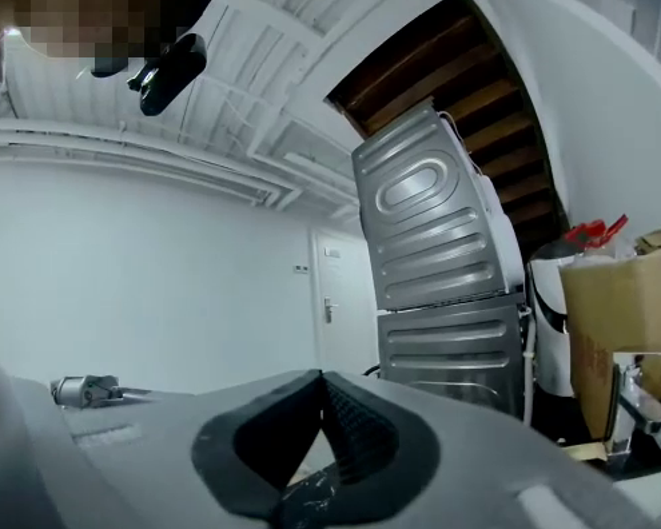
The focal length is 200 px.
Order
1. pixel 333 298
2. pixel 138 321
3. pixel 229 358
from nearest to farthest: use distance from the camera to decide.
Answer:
pixel 138 321 → pixel 229 358 → pixel 333 298

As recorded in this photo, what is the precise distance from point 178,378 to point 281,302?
1313mm

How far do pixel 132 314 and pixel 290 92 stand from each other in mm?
2157

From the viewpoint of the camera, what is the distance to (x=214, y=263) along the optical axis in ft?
6.056

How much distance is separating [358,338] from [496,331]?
2.653 meters

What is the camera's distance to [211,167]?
1.689 m

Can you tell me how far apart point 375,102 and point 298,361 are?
8.931 ft

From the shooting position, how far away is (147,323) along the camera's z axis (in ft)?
4.228

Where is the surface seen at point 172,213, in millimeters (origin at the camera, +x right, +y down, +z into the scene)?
(-1544, -523, 1644)

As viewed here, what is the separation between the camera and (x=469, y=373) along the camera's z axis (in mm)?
550

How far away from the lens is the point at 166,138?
4.811 feet

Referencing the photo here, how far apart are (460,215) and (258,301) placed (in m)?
1.975

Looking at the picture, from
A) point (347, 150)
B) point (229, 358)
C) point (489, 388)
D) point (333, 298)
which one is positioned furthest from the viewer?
point (333, 298)

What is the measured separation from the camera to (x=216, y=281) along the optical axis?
5.972ft

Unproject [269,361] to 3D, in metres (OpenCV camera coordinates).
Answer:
(-0.652, 1.040, 1.974)

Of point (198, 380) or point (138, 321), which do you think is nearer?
point (138, 321)

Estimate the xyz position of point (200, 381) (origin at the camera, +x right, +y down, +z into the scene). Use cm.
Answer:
(-116.3, 105.8, 146.0)

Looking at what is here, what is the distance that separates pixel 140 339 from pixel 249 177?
1869 mm

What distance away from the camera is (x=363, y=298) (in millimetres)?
3322

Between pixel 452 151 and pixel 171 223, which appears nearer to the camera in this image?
pixel 452 151

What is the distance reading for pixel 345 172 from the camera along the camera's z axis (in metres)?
2.388

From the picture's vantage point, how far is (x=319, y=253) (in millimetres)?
2892

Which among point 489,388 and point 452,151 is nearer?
point 489,388
